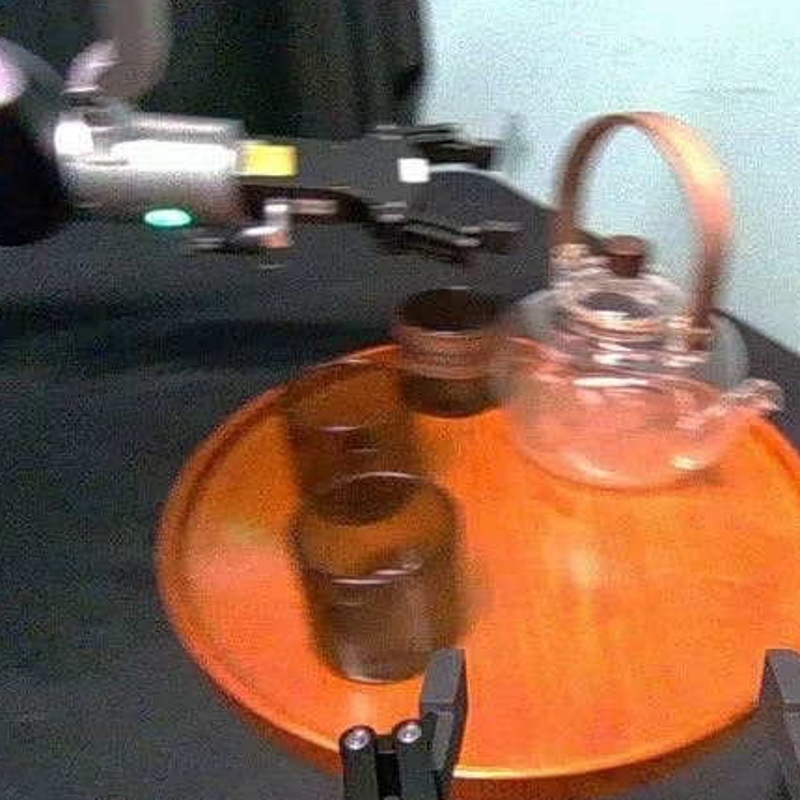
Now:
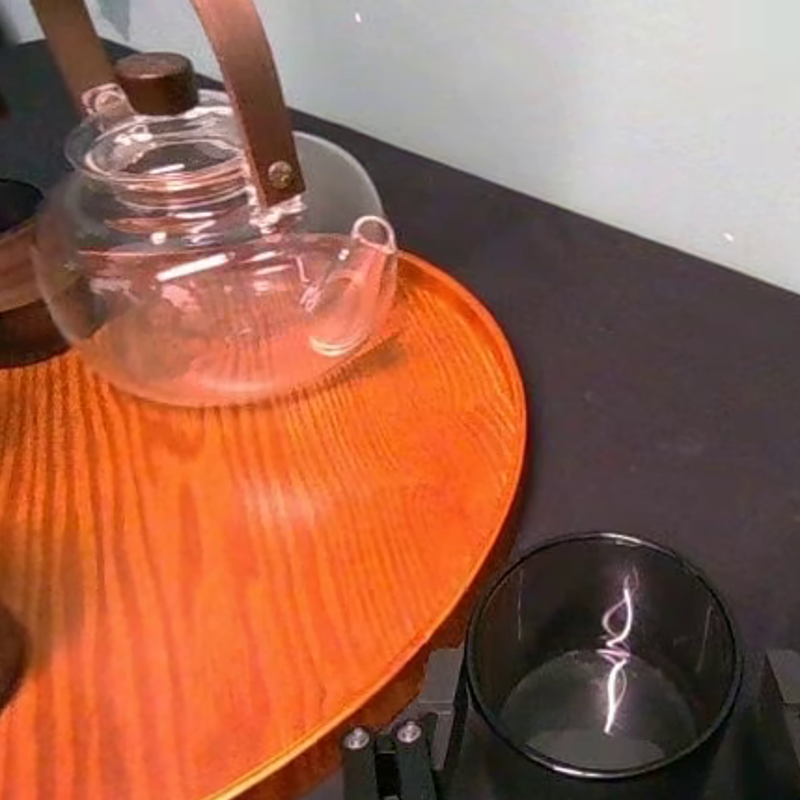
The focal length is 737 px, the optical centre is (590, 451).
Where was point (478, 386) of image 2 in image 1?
[787, 520]
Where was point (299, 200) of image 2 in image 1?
[704, 356]
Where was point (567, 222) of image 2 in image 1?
out of view
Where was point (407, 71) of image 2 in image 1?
[749, 257]
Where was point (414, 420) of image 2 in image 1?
[736, 533]
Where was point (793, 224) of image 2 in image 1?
out of view
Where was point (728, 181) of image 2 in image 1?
out of view
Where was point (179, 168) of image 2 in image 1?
[621, 315]
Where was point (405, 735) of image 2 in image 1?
on the gripper
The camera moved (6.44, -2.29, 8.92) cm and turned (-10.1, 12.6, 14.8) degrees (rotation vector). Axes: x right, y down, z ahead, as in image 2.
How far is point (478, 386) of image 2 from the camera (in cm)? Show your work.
Same point in image 1: (787, 520)
Lens distortion: small
With the camera's turn undone = (787, 520) rotated by (10.1, -12.6, -14.8) degrees = (616, 360)
Disparity in x = 616 - 478 = 138 px
Pixels from centre = 616 - 590 = 26 px
Depth = (focal length · move right - pixels from centre · move ahead) / disparity = (737 · 6.44 - 26 · 8.92) / 138 = (4746.28 - 231.92) / 138 = 4514.36 / 138 = 32.7 cm
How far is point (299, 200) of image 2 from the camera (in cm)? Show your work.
Same point in image 1: (704, 356)
Lens distortion: small
With the camera's turn undone = (704, 356) rotated by (10.1, -12.6, -14.8) degrees = (497, 215)
Disparity in x = 497 - 299 = 198 px
Pixels from centre = 497 - 590 = -93 px
Depth = (focal length · move right - pixels from centre · move ahead) / disparity = (737 · 6.44 - (-93) · 8.92) / 198 = (4746.28 - (-829.56)) / 198 = 5575.84 / 198 = 28.2 cm
